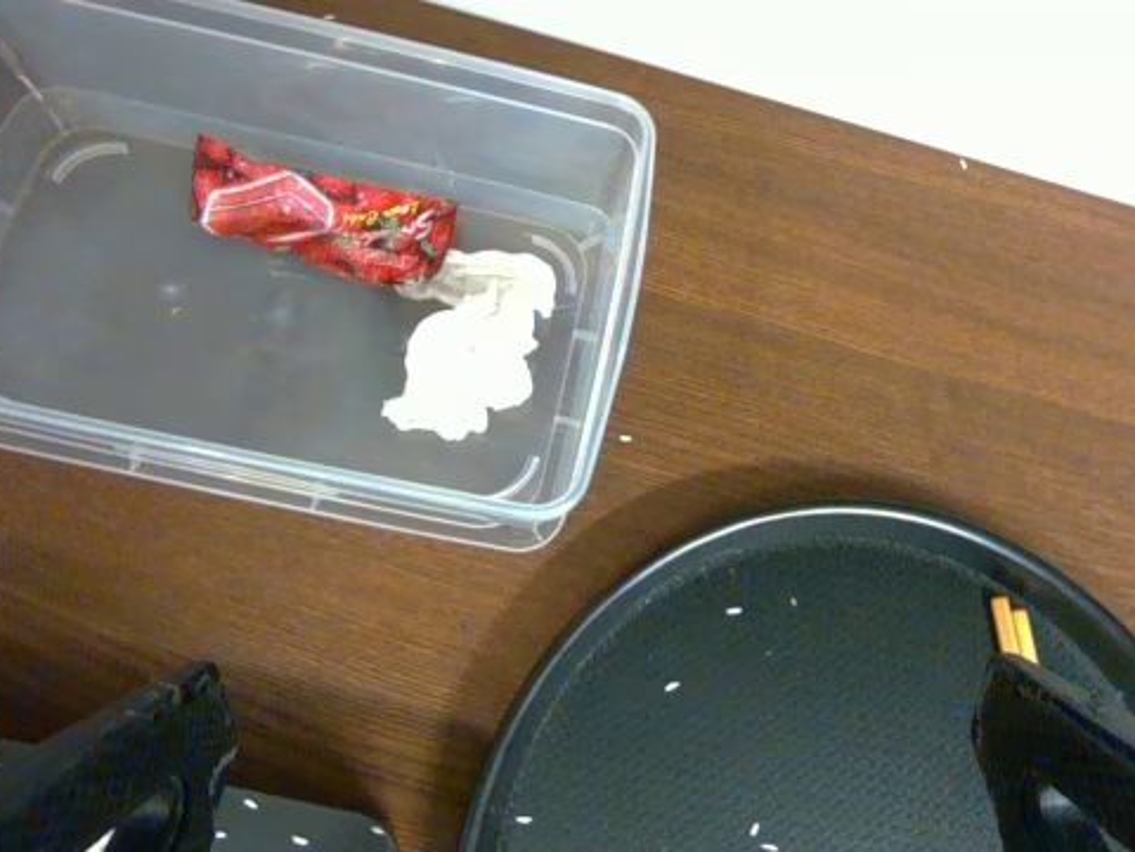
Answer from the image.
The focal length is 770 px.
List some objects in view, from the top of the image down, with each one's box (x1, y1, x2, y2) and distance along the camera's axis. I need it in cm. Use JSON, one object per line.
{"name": "red snack wrapper", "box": [192, 135, 456, 284], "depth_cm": 38.1}
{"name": "crumpled white tissue", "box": [383, 248, 556, 440], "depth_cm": 36.2}
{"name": "small yellow stick", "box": [991, 596, 1019, 653], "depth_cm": 38.4}

